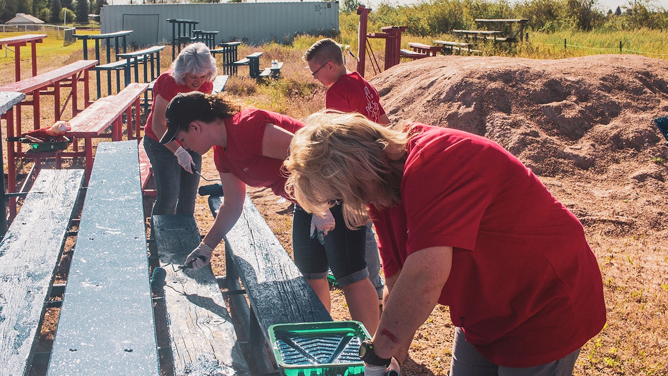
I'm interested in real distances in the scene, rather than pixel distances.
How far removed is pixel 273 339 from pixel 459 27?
31043mm

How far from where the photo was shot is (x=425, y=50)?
51.6 ft

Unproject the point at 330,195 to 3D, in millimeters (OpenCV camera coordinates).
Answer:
(-9, 19, 1468)

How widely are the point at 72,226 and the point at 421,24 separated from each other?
29584 mm

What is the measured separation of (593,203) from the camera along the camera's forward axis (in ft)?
18.4

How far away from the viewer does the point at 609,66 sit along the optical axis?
8.21 m

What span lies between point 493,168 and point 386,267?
21.2 inches

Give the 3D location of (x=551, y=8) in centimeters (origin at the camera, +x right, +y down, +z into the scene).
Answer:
(1134, -935, 3031)

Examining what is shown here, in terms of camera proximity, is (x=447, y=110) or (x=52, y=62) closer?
(x=447, y=110)

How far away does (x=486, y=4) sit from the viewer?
3219 cm

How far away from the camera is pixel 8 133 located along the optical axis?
18.9ft

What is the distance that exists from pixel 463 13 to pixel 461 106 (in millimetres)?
25747

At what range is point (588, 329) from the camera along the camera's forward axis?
1521 mm

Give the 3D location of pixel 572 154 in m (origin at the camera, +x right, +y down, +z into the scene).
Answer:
(2.69, -0.38, 6.56)

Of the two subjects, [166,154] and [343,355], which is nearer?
[343,355]

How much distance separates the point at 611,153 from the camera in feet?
21.7

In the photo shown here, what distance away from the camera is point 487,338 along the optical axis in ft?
5.22

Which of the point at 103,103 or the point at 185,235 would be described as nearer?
the point at 185,235

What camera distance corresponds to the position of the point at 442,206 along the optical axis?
4.23ft

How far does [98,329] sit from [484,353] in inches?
47.3

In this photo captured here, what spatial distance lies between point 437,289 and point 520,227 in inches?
10.5

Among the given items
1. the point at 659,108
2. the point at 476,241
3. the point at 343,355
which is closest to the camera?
the point at 476,241

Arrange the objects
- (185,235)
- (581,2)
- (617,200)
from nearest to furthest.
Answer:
(185,235), (617,200), (581,2)
